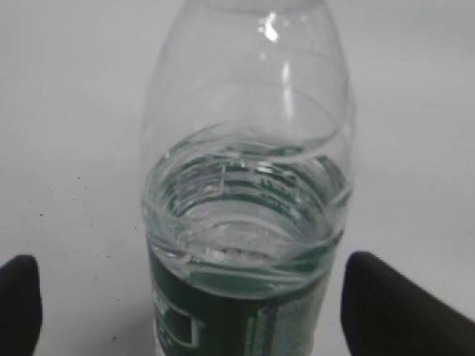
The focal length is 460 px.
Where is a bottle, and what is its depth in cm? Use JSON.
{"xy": [240, 307], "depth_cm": 12.6}
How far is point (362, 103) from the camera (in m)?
0.333
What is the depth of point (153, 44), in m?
0.421
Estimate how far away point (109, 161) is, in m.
0.290
